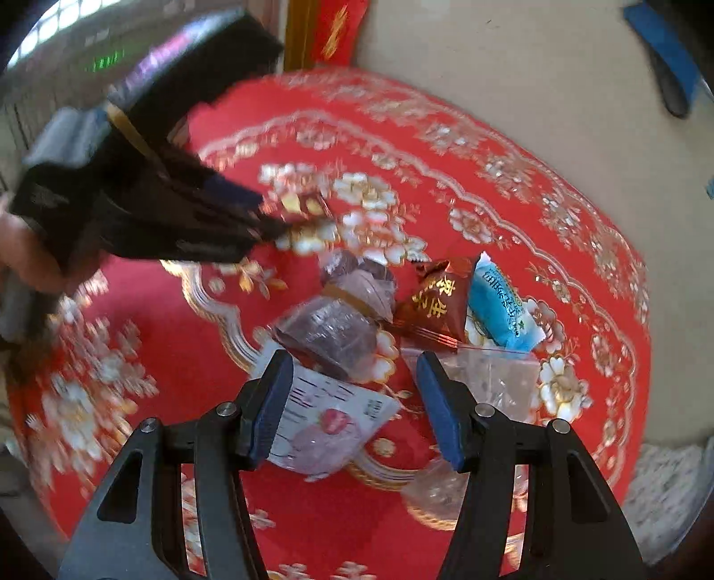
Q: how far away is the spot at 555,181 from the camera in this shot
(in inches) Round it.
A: 14 inches, roughly.
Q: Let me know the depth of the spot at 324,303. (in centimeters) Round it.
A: Around 14 centimeters.
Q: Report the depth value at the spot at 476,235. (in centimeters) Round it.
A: About 24 centimeters from the camera.
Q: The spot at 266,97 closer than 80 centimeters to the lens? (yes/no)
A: Yes
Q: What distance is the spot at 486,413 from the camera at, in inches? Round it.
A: The camera is 3 inches from the spot at 486,413.
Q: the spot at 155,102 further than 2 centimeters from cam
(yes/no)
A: Yes
